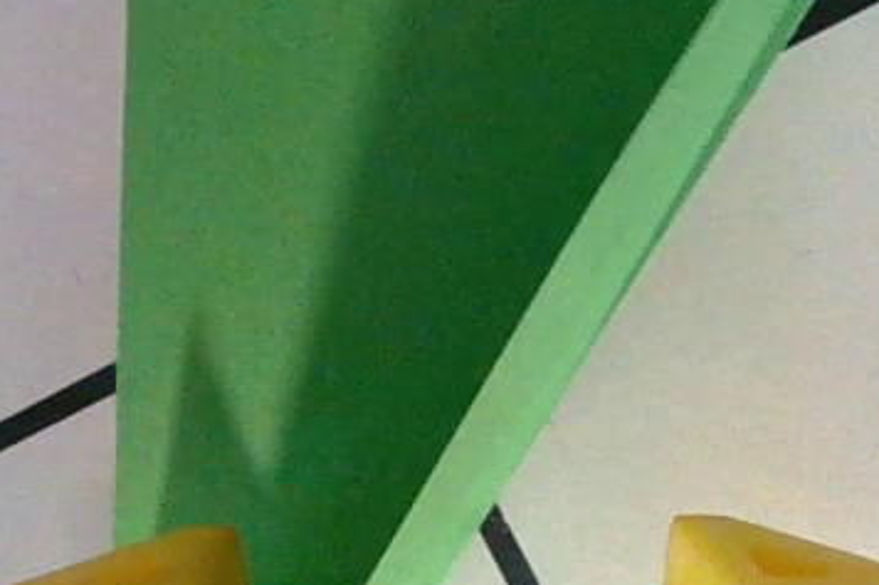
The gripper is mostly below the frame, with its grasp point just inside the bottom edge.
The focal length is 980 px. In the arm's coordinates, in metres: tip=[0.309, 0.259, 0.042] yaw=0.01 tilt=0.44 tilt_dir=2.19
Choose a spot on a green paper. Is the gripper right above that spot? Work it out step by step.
Green paper: at (440, 60)
Going straight down, the gripper lands at: (514, 462)
Offset right in the image ≈ -0.004 m
Offset up in the image ≈ 0.050 m
Image right, in the arm's axes = (cos(yaw), sin(yaw)) = (cos(0.01), sin(0.01)) = (1.000, 0.010)
Image up, in the arm's axes = (-sin(yaw), cos(yaw)) = (-0.010, 1.000)
Move = offset right · image right + offset up · image up = -0.004 · (1.000, 0.010) + 0.050 · (-0.010, 1.000) = (-0.005, 0.050) m
Goal = tip + move = (0.309, 0.259) + (-0.005, 0.050) = (0.304, 0.309) m
Distance to move = √((-0.005)² + 0.050²) = 0.050 m
Lined up (within 0.02 m)? 0.050 ≥ 0.02, so no
